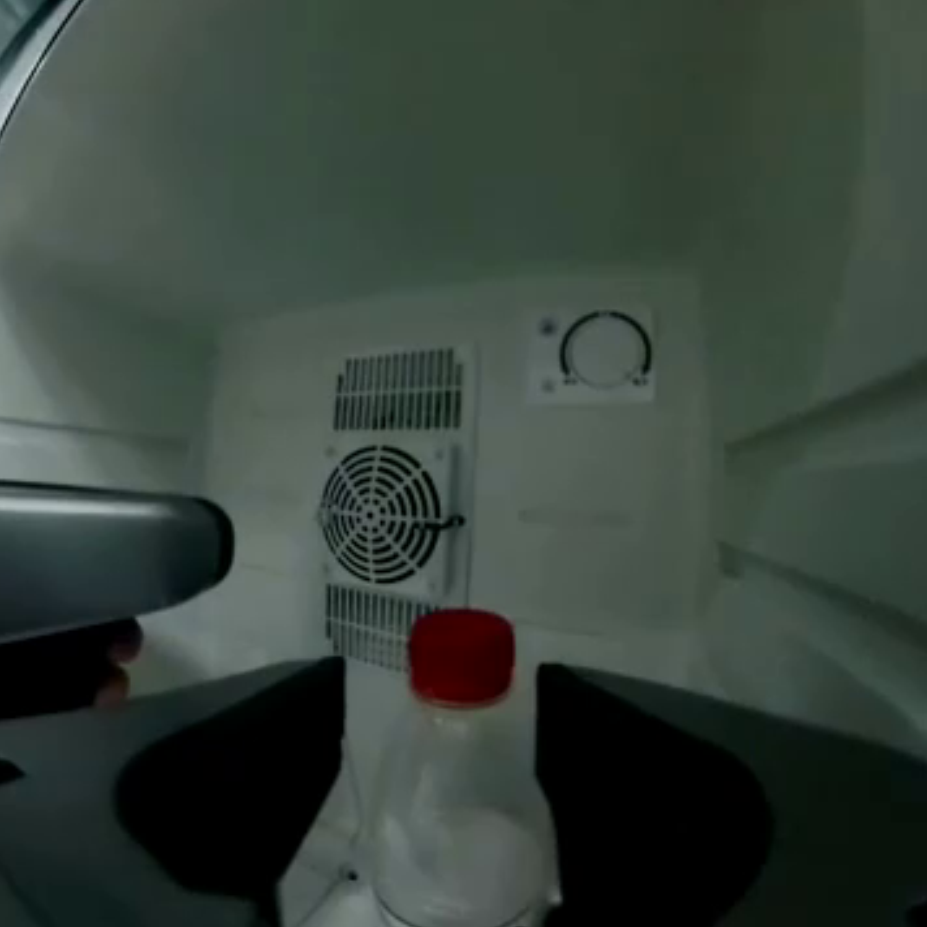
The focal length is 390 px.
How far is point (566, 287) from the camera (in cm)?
19.1
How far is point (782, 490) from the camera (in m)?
0.099
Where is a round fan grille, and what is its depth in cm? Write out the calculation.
Pixel: (389, 506)
Edge pixels: (347, 453), (414, 574)
Apparent size = sqrt((414 - 347)^2 + (574 - 453)^2) = 138 px
Physical size ≈ 8.4 cm
Distance = focal length * physical size / apparent size = 390 * 8.4 / 138 = 23.7 cm
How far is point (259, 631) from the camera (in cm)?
27.6
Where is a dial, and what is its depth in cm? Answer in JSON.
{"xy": [605, 350], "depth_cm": 18.6}
